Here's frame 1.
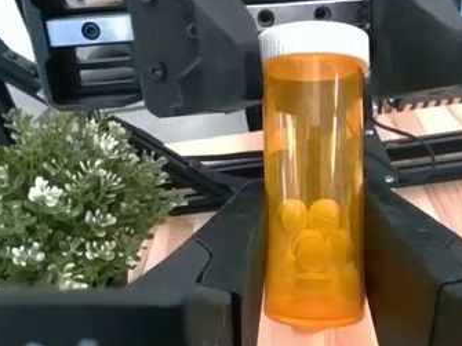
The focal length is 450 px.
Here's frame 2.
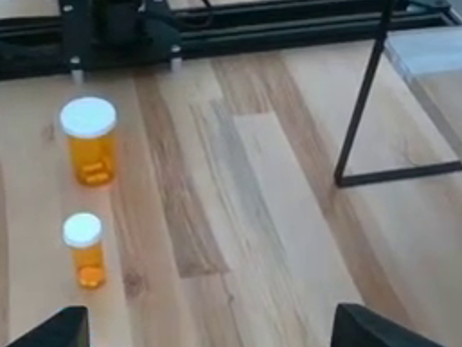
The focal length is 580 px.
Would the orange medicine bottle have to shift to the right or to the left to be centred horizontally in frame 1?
left
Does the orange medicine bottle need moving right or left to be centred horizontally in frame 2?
right
